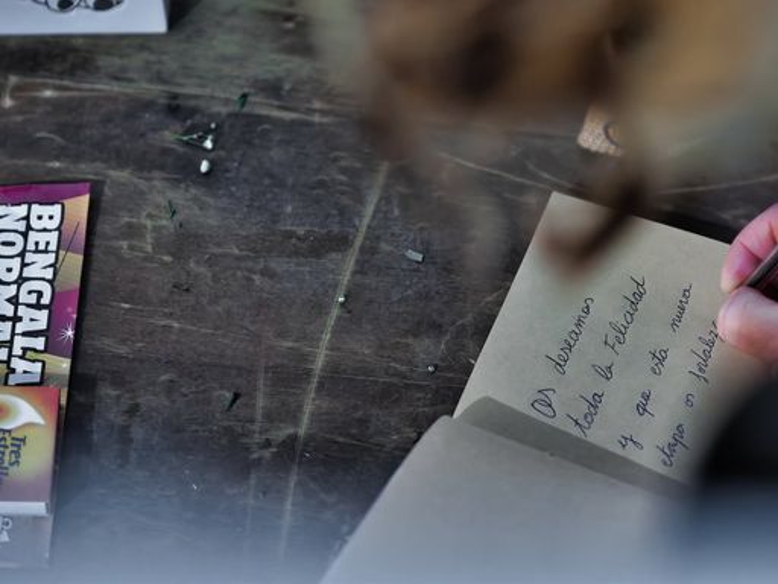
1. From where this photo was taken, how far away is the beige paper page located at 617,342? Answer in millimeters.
770 millimeters
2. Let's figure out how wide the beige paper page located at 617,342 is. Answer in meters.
0.120 meters
